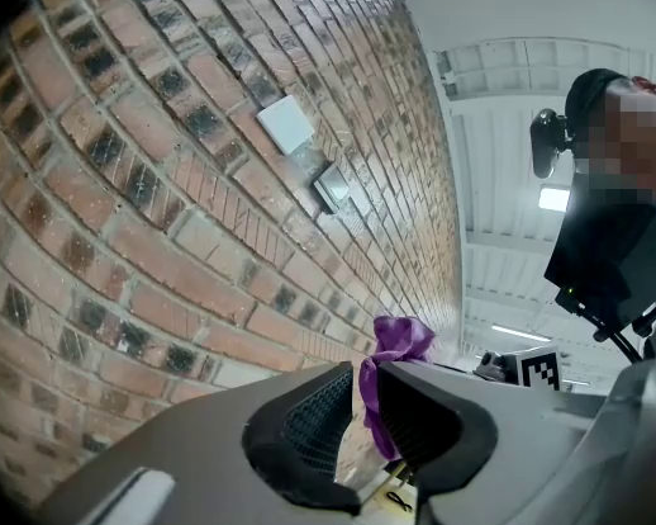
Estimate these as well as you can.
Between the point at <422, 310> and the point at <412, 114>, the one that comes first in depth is the point at <412, 114>.
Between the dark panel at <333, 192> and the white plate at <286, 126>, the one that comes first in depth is the white plate.
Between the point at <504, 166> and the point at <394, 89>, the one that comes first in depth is the point at <394, 89>.
